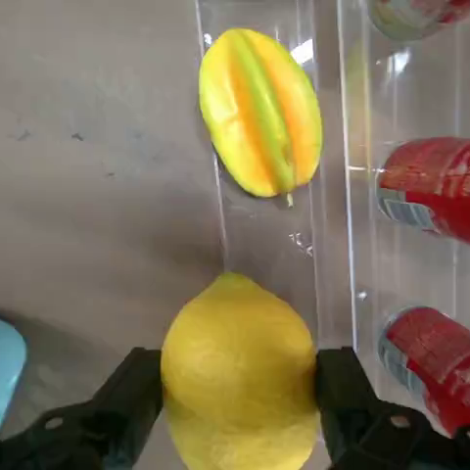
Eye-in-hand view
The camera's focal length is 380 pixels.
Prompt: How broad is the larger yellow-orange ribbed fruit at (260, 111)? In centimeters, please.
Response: about 7.0 centimeters

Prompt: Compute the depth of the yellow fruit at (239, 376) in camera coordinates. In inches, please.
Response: about 4.6 inches

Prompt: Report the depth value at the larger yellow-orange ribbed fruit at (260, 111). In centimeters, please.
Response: about 21.6 centimeters

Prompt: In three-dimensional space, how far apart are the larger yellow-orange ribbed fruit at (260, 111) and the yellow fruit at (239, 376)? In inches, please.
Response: about 6.0 inches

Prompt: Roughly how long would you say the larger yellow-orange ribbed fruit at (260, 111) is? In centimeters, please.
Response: about 10.2 centimeters

